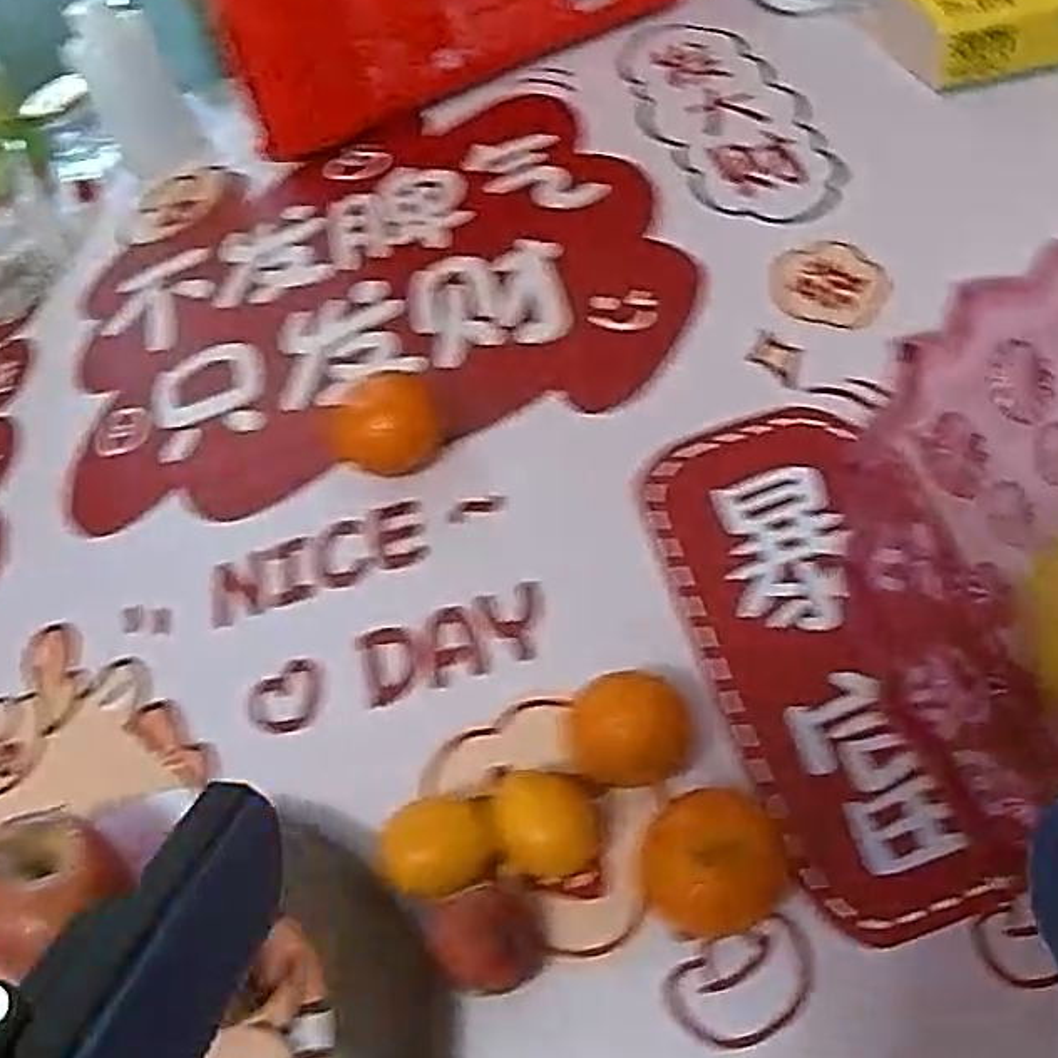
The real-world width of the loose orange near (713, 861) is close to 4.1cm.
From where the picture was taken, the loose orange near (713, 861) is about 27.8cm away.
